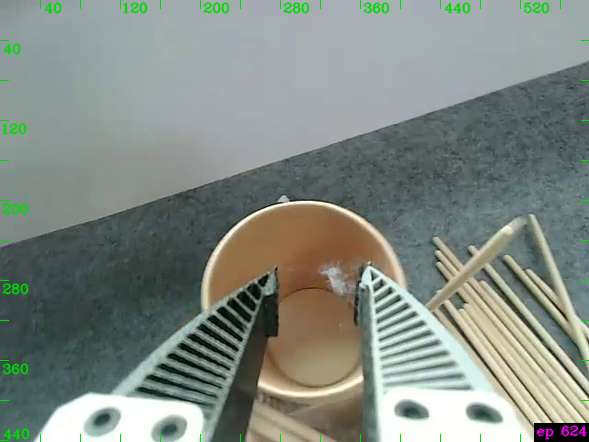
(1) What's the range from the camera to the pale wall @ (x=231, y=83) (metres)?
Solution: The pale wall @ (x=231, y=83) appears at a camera distance of 0.353 m.
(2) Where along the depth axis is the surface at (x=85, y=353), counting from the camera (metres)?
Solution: The scene depth at the surface at (x=85, y=353) is 0.344 m.
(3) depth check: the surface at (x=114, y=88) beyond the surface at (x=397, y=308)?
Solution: Yes
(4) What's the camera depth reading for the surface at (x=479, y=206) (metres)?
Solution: Looking through the camera, the surface at (x=479, y=206) is about 0.356 m away.
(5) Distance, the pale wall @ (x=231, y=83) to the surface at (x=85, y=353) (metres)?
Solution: Taking depth into account, the pale wall @ (x=231, y=83) and the surface at (x=85, y=353) are 0.255 m apart.
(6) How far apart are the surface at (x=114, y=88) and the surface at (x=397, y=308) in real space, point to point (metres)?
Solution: The actual distance between the surface at (x=114, y=88) and the surface at (x=397, y=308) is close to 0.310 m.
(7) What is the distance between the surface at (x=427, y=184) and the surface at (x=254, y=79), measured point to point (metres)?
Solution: distance from the surface at (x=427, y=184) to the surface at (x=254, y=79) is roughly 0.178 m
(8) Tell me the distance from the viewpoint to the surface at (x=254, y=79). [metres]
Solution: In camera coordinates, the surface at (x=254, y=79) has a depth of 0.357 m.
